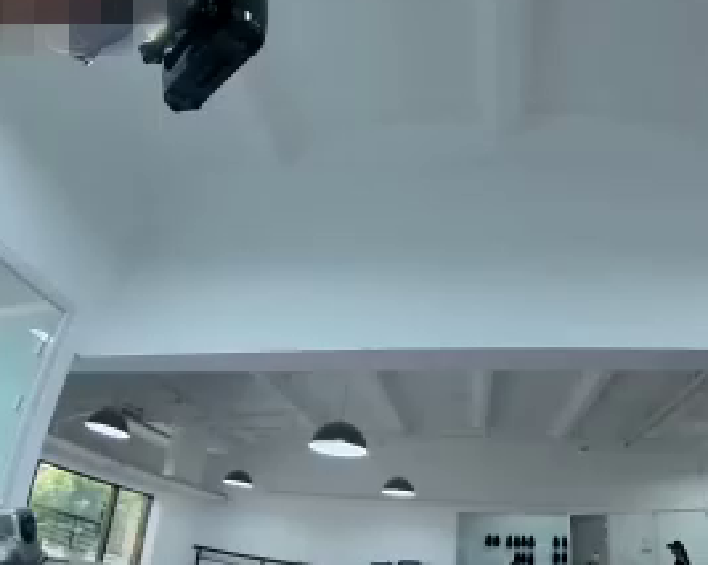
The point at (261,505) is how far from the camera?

6.7 meters.

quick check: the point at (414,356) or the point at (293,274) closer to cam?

The point at (414,356).

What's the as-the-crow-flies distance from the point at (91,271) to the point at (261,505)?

6.0 meters.

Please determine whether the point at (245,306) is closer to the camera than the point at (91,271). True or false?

True.

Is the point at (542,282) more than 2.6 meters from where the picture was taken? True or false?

False.

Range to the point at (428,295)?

1.8 meters.

